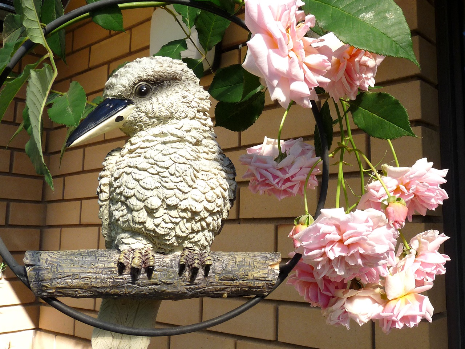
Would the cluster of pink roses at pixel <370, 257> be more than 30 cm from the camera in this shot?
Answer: Yes.
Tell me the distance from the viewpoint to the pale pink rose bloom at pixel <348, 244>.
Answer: I'd say 46.5 cm.
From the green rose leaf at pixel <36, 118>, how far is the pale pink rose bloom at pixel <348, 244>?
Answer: ~26.0 cm
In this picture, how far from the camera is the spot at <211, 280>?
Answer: Close to 49.6 cm.
